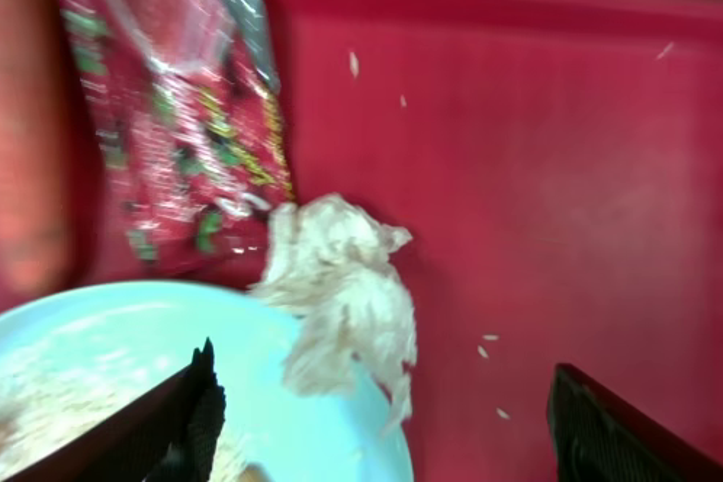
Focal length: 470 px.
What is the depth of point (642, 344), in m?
0.232
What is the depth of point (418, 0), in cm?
17.6
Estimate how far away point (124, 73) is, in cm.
15.0
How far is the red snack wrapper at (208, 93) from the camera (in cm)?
15.4
